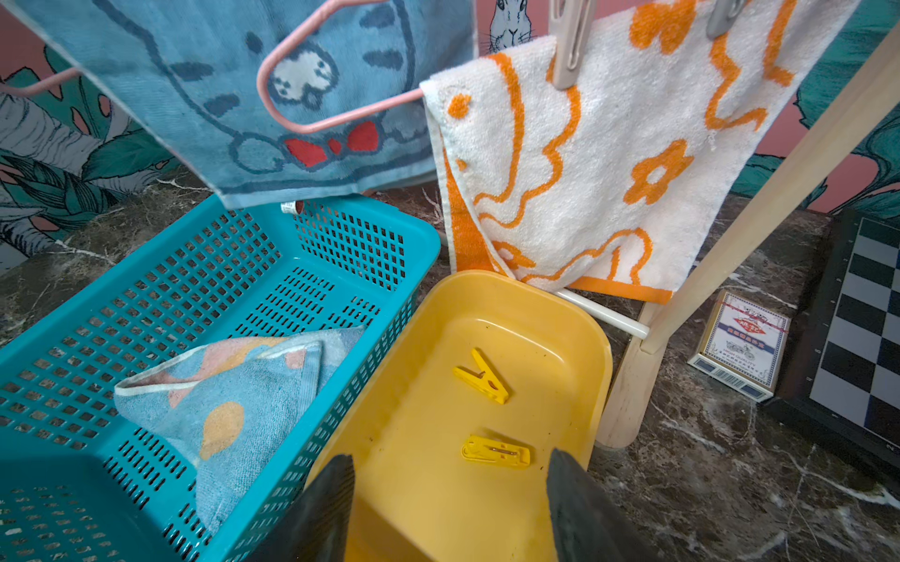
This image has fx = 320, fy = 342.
> Find how much the yellow tray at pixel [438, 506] is above or below the end effector axis, per the wrist camera.
A) down: 170 mm B) up: 170 mm
A) down: 170 mm
> How much further along its pointing direction must the tool tip go to reach the level of the yellow tray?
A) 91 mm B) 44 mm
A) 91 mm
> From the fingertips, how far forward (along the gripper axis) is the teal basket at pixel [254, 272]?
A) 475 mm B) 795 mm C) 284 mm
C) 284 mm
> I need to center on the teal basket. Shift left or right?
A) right B) left
B) left
> How far to the left or right of where the gripper is pointing is the yellow tray? A rough figure will do.
Left: 7 mm.
